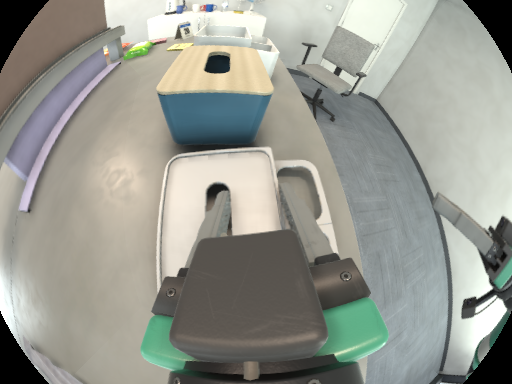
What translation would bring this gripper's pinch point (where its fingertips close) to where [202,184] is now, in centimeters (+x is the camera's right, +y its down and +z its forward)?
(-5.4, -1.0, 0.0)

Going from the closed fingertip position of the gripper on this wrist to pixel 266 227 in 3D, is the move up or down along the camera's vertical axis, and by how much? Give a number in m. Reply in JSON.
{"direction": "down", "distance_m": 0.030}

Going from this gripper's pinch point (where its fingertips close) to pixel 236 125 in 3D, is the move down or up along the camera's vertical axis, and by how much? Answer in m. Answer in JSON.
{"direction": "up", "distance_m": 0.084}

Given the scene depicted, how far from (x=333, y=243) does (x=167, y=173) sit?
200 millimetres

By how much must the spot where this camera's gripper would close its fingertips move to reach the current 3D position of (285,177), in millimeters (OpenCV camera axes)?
(40, -22, 56)

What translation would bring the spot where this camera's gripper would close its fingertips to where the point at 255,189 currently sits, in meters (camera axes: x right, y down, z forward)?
(0.000, -0.005, 0.001)

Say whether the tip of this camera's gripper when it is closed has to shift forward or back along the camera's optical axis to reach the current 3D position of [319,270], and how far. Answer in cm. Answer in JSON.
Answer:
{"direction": "back", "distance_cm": 11.2}

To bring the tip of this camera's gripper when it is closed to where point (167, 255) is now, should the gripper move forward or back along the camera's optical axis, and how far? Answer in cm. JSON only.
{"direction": "back", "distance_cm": 3.3}

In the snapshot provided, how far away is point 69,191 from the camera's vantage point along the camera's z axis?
147 mm

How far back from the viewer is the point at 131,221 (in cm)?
15.9

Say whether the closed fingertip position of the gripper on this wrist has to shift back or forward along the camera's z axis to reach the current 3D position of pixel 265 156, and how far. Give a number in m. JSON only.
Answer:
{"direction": "forward", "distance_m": 0.019}

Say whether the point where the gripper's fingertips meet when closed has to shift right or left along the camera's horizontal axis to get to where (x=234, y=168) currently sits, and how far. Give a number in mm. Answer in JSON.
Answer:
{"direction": "left", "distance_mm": 22}

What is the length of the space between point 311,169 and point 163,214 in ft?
0.602

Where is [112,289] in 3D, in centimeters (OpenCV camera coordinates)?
(-15.9, 10.8, 11.8)

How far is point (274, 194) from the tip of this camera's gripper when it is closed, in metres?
0.019

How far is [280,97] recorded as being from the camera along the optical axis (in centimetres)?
31.8

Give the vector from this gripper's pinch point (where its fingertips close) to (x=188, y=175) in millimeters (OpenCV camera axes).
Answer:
(-72, -20, 4)

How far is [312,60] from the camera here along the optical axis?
1.846 m

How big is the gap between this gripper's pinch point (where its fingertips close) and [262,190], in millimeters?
8

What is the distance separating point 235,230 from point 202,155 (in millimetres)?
93
